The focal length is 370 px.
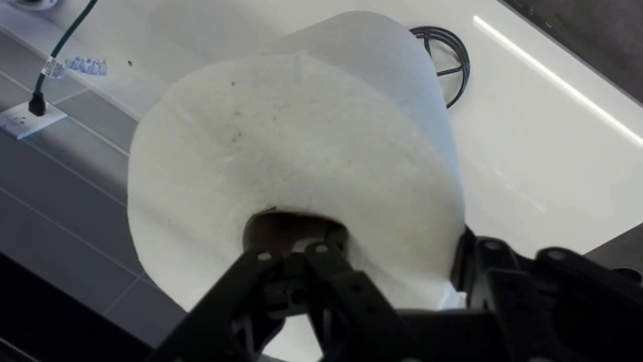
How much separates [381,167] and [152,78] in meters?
0.945

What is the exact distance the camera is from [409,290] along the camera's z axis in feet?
0.480

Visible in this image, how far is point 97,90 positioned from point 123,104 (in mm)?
65

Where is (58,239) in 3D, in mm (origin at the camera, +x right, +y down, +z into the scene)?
(-448, 94, 620)

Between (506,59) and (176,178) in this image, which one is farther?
(506,59)

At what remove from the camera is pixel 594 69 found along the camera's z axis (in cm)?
62.4

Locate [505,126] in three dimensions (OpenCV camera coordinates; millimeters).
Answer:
(351, -111, 714)

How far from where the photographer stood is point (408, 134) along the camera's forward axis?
0.121 m

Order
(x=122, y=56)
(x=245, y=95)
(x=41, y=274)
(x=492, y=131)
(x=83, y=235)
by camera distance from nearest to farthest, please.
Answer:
(x=245, y=95)
(x=41, y=274)
(x=83, y=235)
(x=492, y=131)
(x=122, y=56)

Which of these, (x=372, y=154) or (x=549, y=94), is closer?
(x=372, y=154)

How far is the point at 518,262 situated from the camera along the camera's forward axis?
0.391 feet

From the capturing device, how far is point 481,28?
0.632 metres

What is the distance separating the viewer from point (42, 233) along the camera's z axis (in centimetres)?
61.6

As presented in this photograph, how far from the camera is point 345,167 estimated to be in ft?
0.422

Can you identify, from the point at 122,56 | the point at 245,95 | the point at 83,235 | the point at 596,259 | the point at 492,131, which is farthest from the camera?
the point at 122,56

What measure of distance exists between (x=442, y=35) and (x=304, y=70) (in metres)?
0.612

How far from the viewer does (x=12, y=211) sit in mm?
620

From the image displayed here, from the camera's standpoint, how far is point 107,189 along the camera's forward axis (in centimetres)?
71.7

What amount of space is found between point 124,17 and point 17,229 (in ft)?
1.691

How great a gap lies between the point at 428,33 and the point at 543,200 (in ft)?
1.406

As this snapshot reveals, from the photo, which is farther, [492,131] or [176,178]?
[492,131]

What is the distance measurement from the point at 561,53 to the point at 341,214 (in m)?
0.659

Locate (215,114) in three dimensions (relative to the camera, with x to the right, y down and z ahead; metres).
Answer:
(-0.037, -0.024, 0.127)
